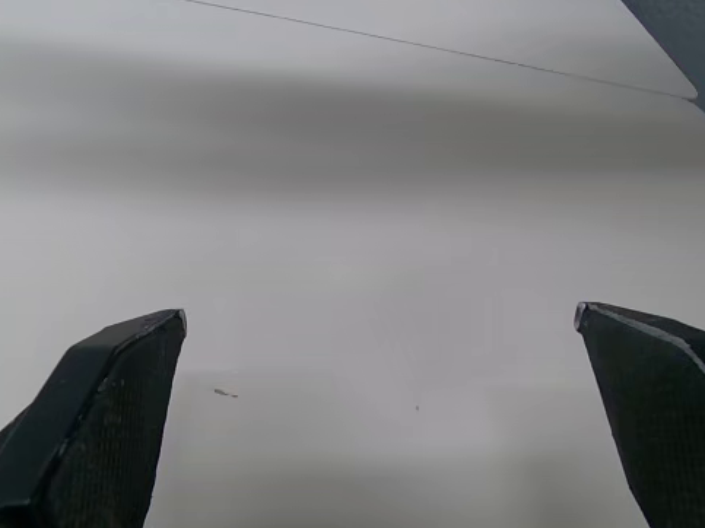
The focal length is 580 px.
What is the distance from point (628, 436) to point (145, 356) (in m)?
0.073

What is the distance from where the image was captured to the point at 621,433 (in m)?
0.091

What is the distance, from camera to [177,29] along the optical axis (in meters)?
0.259

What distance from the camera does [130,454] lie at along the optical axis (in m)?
0.075

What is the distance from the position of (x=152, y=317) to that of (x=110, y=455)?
0.029 metres

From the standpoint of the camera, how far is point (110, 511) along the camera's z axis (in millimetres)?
68

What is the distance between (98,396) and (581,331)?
0.267ft

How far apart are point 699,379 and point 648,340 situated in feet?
0.034

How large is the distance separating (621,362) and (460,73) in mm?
236

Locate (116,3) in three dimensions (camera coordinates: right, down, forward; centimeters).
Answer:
(-11.0, -12.1, 26.3)

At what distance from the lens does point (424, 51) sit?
0.303m

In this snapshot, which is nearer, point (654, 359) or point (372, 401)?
point (654, 359)

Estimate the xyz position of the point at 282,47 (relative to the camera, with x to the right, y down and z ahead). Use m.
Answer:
(-0.033, -0.102, 0.270)

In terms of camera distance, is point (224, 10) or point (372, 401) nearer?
point (372, 401)

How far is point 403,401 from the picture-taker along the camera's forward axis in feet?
0.471

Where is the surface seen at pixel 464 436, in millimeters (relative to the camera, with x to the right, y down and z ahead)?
(27, 42, 139)

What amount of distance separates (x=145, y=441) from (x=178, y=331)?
22 millimetres

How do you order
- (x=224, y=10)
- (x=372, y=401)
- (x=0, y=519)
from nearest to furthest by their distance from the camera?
(x=0, y=519)
(x=372, y=401)
(x=224, y=10)

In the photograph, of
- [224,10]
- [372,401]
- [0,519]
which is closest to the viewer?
[0,519]

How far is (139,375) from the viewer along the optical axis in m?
0.078

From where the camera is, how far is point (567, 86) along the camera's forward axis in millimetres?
319

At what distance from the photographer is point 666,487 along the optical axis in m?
0.077
